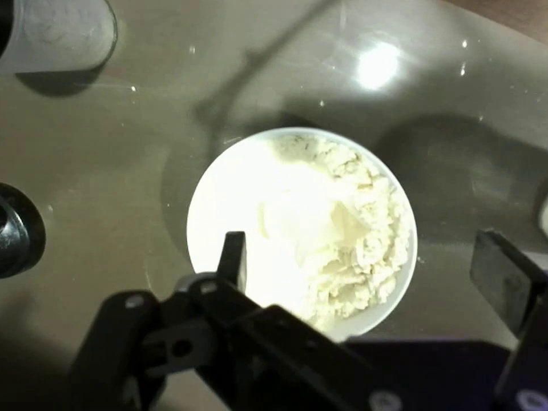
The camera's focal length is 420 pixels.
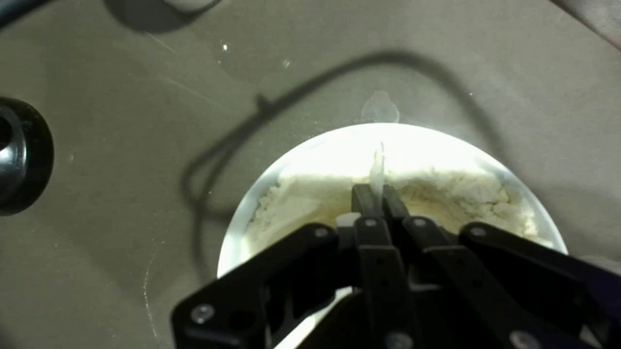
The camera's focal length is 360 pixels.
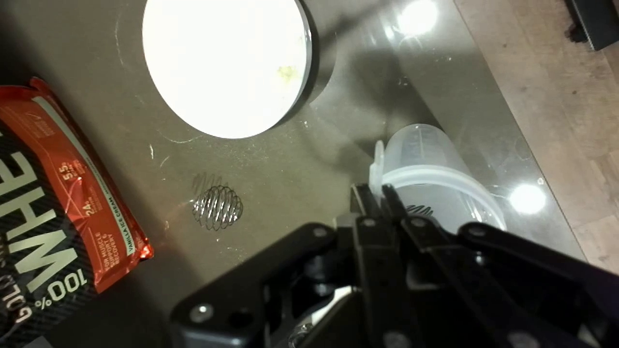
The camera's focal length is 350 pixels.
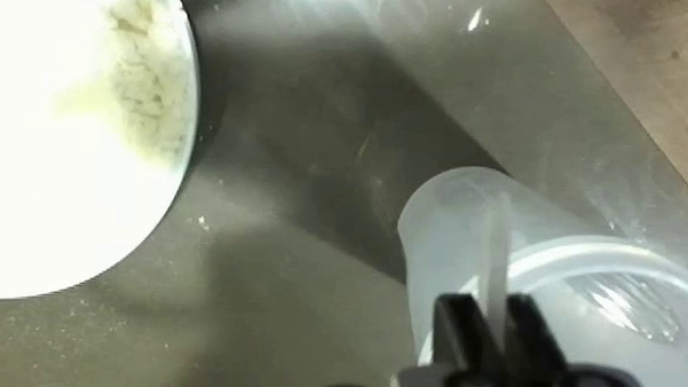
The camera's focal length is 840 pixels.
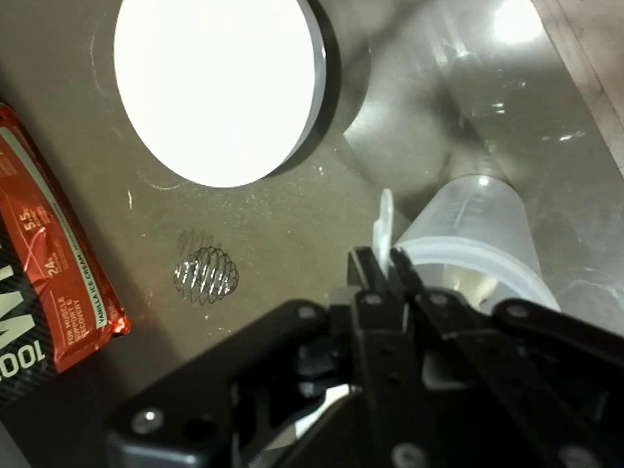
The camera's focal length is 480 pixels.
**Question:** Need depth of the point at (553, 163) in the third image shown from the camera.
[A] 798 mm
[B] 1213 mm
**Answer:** [B] 1213 mm

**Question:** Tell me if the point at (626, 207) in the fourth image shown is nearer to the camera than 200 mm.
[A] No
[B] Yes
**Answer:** [A] No

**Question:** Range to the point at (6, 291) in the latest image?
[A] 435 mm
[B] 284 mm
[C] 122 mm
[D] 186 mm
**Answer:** [A] 435 mm

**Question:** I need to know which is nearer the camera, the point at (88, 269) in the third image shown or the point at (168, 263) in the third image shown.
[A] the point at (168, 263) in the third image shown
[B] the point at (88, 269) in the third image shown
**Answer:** [B] the point at (88, 269) in the third image shown

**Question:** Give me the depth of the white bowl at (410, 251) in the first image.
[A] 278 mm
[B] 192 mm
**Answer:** [A] 278 mm

